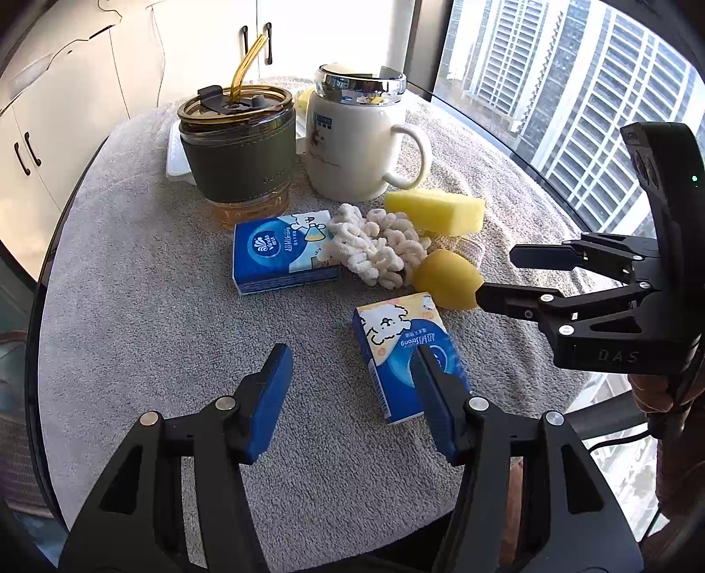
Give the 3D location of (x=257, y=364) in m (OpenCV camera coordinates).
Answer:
(-0.059, 0.053, 0.163)

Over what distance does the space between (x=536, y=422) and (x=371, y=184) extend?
0.220 meters

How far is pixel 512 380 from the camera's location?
0.166 meters

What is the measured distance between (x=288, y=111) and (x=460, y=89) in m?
0.926

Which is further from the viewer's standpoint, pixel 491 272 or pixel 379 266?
pixel 491 272

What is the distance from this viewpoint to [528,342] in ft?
0.592

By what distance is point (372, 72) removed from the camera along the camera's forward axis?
170 mm

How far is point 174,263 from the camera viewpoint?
0.198m

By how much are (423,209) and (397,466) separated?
0.586 ft

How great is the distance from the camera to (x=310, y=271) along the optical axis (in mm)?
181

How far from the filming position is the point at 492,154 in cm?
34.8

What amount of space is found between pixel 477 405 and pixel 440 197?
16.2 centimetres

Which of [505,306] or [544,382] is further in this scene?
[544,382]

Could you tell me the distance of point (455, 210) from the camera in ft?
0.614

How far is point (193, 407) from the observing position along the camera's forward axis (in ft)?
0.461

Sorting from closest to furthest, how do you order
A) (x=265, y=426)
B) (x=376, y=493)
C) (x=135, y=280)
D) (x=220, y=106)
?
(x=265, y=426)
(x=376, y=493)
(x=220, y=106)
(x=135, y=280)

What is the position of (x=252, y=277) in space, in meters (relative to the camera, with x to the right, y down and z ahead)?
(-0.064, -0.003, 0.172)

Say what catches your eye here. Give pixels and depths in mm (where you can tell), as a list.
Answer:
- green-sleeved glass tumbler (238, 145)
- egg-shaped yellow sponge (445, 280): 170 mm
- white looped scrunchie (379, 249): 181 mm
- white lidded mug (357, 136): 191 mm
- grey towel-covered round table (132, 286): 181 mm
- rectangular yellow sponge (434, 210): 192 mm
